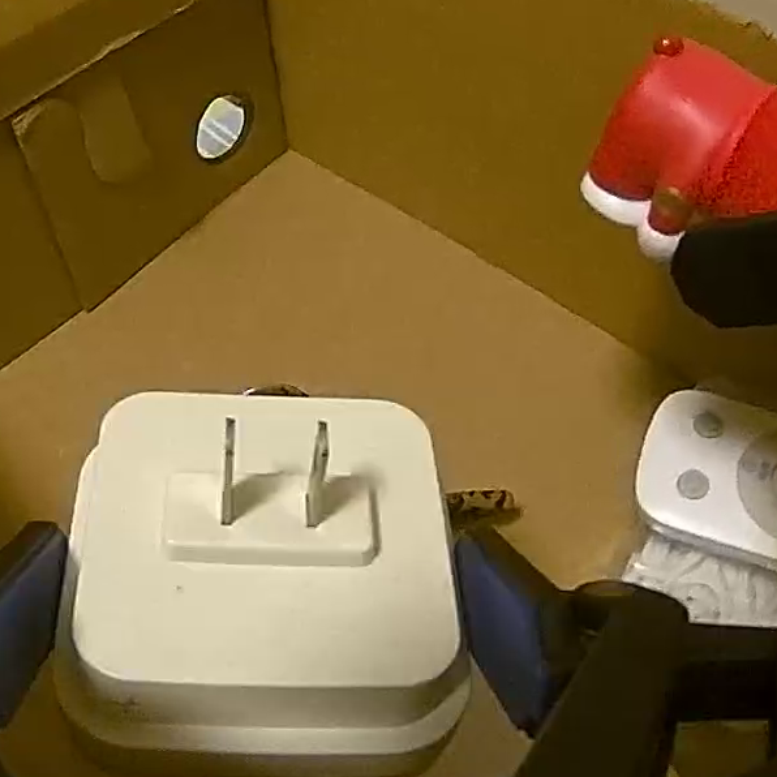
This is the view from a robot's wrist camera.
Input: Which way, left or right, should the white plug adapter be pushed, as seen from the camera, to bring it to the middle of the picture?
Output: right
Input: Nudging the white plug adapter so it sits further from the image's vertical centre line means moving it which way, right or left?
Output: left
